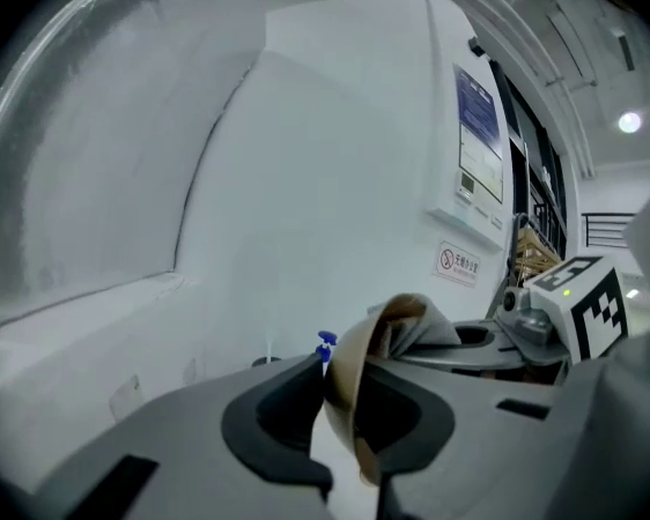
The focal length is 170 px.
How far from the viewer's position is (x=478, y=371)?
0.233 feet

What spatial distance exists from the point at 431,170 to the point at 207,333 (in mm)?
759

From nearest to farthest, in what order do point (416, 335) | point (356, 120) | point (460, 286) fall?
point (416, 335)
point (356, 120)
point (460, 286)

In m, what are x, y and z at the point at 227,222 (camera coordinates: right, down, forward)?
(-0.209, -0.082, 0.348)

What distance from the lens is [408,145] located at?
17.50 inches

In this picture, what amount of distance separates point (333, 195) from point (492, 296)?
79.7 cm

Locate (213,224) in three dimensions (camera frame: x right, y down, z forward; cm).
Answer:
(-23.9, -7.8, 34.1)

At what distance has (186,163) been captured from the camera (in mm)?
280

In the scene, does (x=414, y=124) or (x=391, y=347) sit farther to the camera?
(x=414, y=124)

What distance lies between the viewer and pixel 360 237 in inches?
16.54

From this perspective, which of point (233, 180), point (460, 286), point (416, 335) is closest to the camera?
point (416, 335)

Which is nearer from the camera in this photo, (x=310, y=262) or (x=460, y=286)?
(x=310, y=262)

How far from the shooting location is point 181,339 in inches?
10.79

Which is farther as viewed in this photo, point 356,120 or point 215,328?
point 356,120

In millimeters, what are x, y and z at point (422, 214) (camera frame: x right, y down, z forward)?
(284, -138, 463)

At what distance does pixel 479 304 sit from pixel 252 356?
827 millimetres

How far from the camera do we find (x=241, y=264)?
0.358m

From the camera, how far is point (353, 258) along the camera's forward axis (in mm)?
417

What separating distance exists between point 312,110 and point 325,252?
1.218 feet

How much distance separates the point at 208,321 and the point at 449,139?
2.799ft

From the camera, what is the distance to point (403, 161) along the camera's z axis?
17.39 inches

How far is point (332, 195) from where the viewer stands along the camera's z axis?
40.0 centimetres

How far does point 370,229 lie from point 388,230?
51 millimetres
